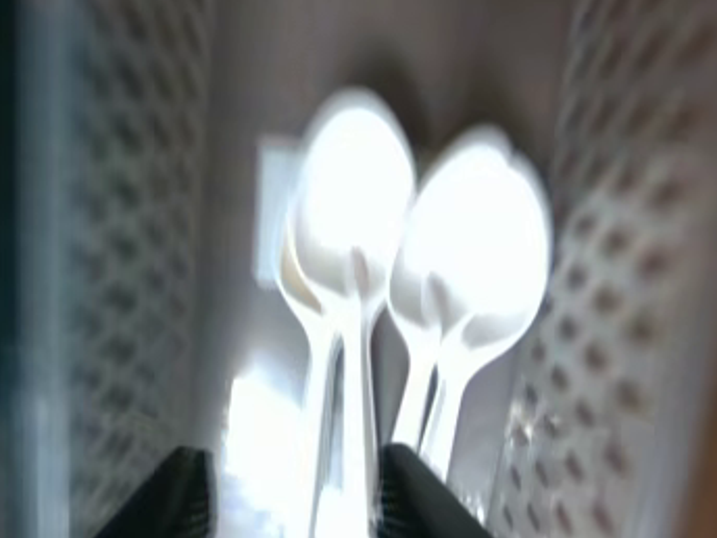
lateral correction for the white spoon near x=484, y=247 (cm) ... 5.8 right
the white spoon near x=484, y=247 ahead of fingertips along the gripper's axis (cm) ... 10.6
